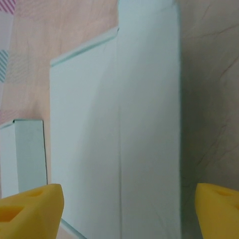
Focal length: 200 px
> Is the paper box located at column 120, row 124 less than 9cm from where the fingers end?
Yes
